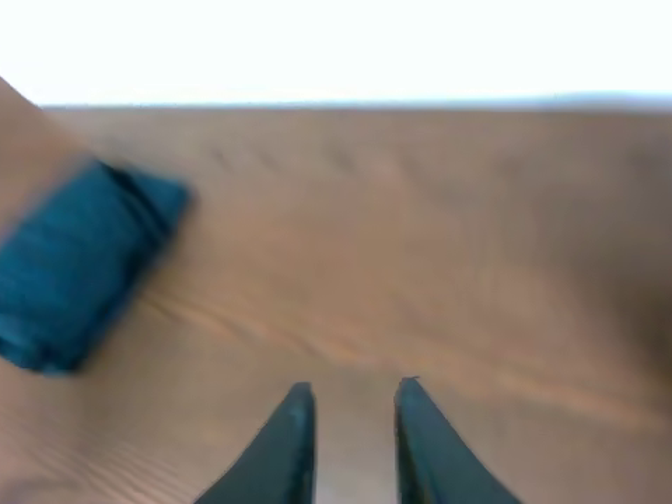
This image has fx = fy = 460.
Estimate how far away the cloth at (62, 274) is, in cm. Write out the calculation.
Real span ≈ 26.9 cm
Edges: (0, 353), (143, 173)
Apparent span = √((143 - 0)² + (353 - 173)²) = 230 px
Depth = focal length × real span / apparent span = 460 × 26.9 / 230 = 53.8 cm
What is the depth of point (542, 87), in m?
0.494
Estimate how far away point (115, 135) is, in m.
0.722
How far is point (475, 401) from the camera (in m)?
0.379
